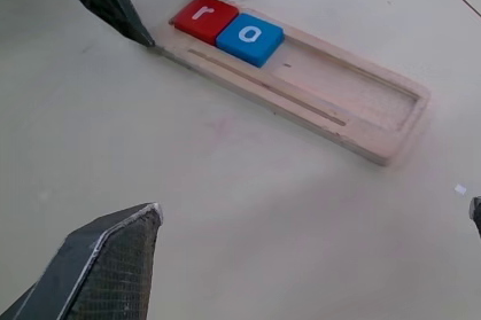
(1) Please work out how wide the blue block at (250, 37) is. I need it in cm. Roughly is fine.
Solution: 3 cm.
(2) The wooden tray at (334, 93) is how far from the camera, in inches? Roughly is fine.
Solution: 10 in.
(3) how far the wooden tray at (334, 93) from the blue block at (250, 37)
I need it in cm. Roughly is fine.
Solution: 6 cm.
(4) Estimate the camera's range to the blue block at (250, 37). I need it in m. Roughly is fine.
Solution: 0.27 m.
